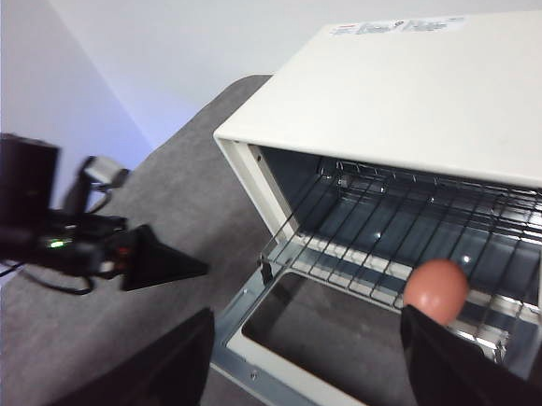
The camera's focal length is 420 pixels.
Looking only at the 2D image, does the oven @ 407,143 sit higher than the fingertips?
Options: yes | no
yes
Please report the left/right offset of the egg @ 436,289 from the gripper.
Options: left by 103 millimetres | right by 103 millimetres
right by 103 millimetres
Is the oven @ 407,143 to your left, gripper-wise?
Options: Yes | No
No
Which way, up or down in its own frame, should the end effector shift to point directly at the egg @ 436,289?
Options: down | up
down
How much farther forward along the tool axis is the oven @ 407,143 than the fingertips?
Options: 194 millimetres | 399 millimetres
194 millimetres
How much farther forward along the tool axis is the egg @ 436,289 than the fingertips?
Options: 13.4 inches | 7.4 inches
7.4 inches
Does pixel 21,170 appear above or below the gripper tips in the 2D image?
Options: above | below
above
